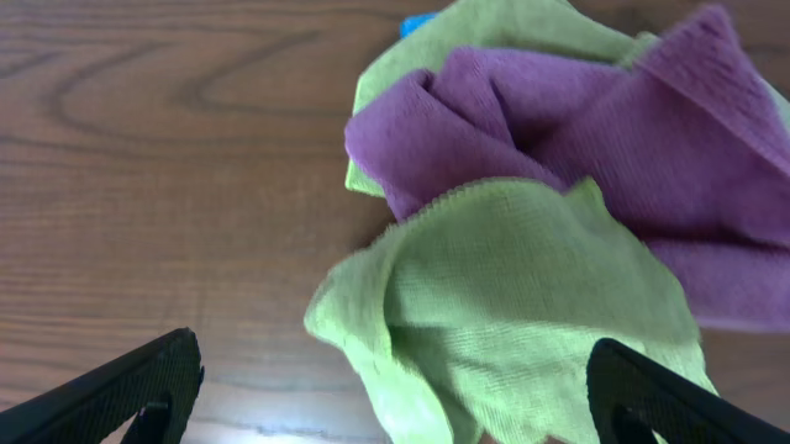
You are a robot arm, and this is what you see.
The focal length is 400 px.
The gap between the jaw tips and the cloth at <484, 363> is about 11.0 centimetres.
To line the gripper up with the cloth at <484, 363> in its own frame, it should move 4.4 centimetres to the right and 6.9 centimetres down.
